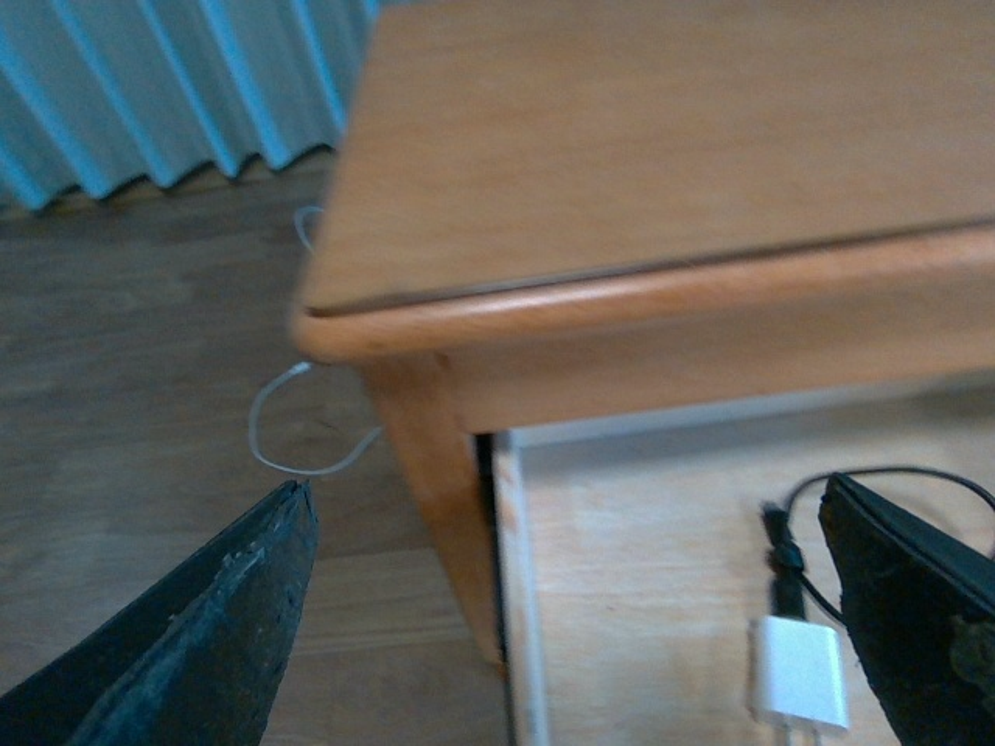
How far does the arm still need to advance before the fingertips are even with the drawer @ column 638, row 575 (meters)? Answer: 0.186 m
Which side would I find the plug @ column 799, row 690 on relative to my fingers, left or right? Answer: right
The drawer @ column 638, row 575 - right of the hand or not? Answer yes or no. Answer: yes
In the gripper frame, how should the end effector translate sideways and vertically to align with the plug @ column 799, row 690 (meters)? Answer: right by 0.137 m, down by 0.208 m
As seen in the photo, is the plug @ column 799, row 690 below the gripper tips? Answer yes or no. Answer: yes
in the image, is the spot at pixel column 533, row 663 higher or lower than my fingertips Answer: lower
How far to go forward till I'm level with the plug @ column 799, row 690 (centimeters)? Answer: 10.4 cm
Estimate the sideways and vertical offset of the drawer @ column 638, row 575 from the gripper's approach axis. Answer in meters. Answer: right by 0.076 m, down by 0.218 m
